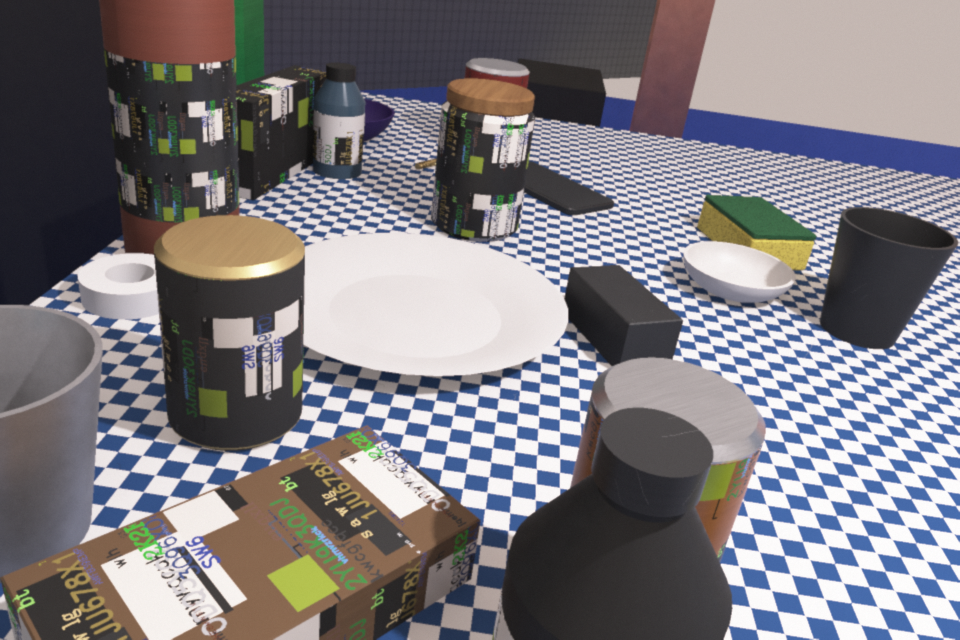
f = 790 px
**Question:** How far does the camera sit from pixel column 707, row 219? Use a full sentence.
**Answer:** Pixel column 707, row 219 has a depth from the camera of 80.5 cm.

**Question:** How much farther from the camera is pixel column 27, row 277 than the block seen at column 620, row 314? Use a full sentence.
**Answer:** Relative to the block seen at column 620, row 314, pixel column 27, row 277 is further back by 49.6 cm.

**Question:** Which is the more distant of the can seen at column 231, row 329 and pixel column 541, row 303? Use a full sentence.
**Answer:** Comparing how far the can seen at column 231, row 329 and pixel column 541, row 303 are from the camera, the farther is pixel column 541, row 303.

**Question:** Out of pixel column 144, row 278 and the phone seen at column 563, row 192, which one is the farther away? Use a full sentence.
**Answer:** Between pixel column 144, row 278 and the phone seen at column 563, row 192, the one lying at greater depth is the phone seen at column 563, row 192.

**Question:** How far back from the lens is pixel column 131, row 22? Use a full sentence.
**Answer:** Relative to the camera, pixel column 131, row 22 sits at a depth of 51.6 cm.

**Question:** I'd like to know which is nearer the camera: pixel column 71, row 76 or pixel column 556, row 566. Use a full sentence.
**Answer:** The nearer to the camera, of pixel column 71, row 76 and pixel column 556, row 566, is pixel column 556, row 566.

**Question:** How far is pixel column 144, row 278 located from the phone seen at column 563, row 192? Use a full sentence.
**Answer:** Between pixel column 144, row 278 and the phone seen at column 563, row 192, the distance is 45.0 cm.

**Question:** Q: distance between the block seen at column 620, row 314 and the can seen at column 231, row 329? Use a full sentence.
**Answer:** The block seen at column 620, row 314 and the can seen at column 231, row 329 sit about 26.6 cm from each other.

